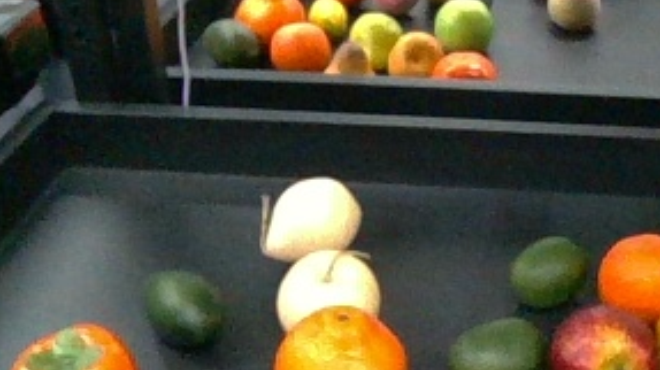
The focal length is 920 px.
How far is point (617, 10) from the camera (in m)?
1.48
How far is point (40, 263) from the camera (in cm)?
88.6
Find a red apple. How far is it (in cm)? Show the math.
Location: (601, 357)
Endpoints: (550, 359), (658, 359)
Span in pixels = 658 − 550 = 108 px
Actual span ≈ 8.0 cm
Depth = focal length × actual span / span in pixels = 920 × 8.0 / 108 = 68.1 cm
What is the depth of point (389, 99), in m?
1.07
